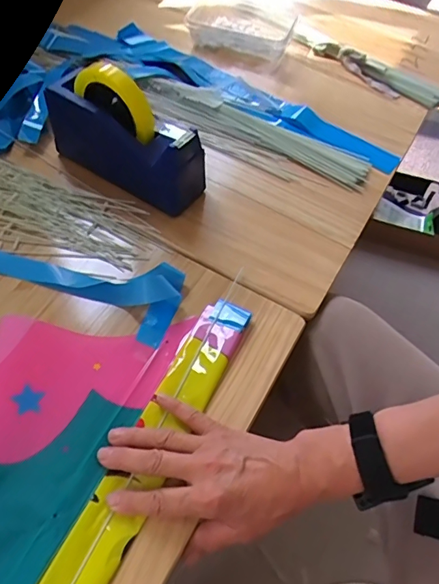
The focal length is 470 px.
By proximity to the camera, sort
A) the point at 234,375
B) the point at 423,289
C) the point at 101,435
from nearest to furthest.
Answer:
the point at 101,435 → the point at 234,375 → the point at 423,289

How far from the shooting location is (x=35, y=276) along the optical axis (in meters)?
0.52

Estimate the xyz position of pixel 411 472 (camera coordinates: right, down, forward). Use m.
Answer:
(0.145, 0.136, 0.353)

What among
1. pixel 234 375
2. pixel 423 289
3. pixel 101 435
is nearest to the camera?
pixel 101 435

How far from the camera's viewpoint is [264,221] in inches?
23.25

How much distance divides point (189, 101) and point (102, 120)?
0.623 ft

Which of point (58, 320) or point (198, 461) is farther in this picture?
point (58, 320)

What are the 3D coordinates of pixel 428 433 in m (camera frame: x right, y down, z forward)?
(0.156, 0.105, 0.348)

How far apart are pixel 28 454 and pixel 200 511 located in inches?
6.15

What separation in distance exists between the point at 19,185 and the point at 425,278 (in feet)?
3.27

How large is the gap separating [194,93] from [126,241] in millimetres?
274

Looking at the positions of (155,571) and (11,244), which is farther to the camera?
(11,244)

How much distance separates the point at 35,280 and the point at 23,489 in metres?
0.23

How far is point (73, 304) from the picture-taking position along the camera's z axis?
0.51 metres

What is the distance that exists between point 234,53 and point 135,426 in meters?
0.64

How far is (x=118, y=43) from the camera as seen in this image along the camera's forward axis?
2.573ft

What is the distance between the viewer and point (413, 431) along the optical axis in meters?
0.36

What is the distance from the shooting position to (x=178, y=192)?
547 mm

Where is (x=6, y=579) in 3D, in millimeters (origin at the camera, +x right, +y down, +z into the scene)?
(-164, 222, 361)

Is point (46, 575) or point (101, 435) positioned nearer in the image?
point (46, 575)

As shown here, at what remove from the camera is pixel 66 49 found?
29.51 inches

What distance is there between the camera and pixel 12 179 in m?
0.59

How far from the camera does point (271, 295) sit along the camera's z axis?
20.79 inches
